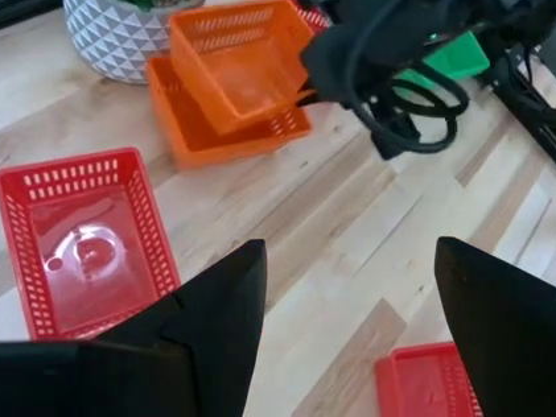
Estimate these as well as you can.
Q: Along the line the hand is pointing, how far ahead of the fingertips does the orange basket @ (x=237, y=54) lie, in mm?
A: 413mm
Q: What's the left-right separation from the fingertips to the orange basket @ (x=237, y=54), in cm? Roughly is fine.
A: Left by 10cm
